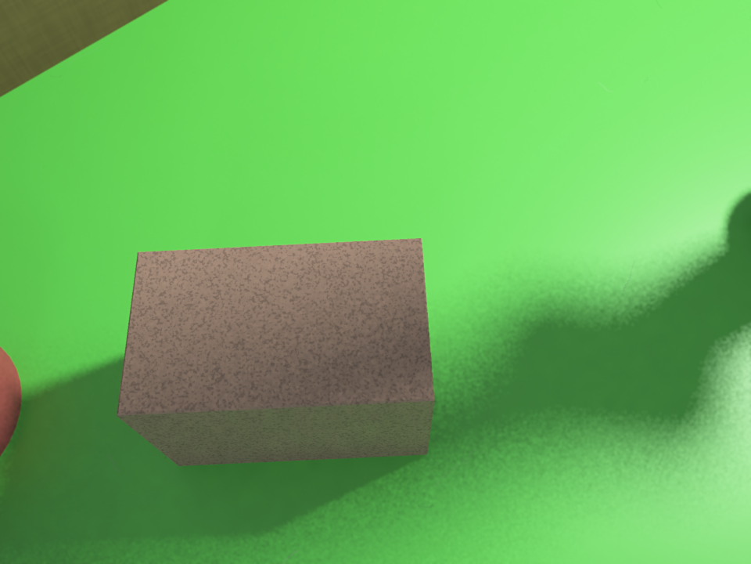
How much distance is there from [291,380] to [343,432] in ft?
0.142

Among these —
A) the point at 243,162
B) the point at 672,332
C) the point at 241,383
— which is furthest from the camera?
the point at 243,162

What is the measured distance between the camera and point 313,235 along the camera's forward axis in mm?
396

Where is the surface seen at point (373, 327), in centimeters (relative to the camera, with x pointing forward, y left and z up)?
(27.7, 0.1, -1.7)

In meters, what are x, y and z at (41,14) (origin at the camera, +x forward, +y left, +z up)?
(0.655, 0.305, 0.244)

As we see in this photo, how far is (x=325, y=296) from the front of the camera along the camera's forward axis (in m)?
0.284

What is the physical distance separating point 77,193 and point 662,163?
336 mm

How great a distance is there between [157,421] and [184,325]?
3.8 centimetres

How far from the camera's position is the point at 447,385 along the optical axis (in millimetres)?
354

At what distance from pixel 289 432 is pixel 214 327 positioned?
0.178 ft

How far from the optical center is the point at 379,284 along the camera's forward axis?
286 mm

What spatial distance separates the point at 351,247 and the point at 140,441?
0.148m

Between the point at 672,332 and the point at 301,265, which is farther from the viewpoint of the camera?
the point at 672,332

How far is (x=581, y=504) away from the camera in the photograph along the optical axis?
0.327 m

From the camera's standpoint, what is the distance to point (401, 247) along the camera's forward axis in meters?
0.293

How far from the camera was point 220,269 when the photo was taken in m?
0.291

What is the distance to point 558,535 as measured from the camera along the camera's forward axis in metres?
0.321

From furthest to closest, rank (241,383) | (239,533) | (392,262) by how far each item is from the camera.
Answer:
(239,533) > (392,262) > (241,383)

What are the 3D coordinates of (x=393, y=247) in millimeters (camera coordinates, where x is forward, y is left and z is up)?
(293, -7, 14)

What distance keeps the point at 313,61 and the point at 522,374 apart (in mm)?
237

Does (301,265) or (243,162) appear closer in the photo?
(301,265)

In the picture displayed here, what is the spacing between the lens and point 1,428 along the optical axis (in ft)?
1.114
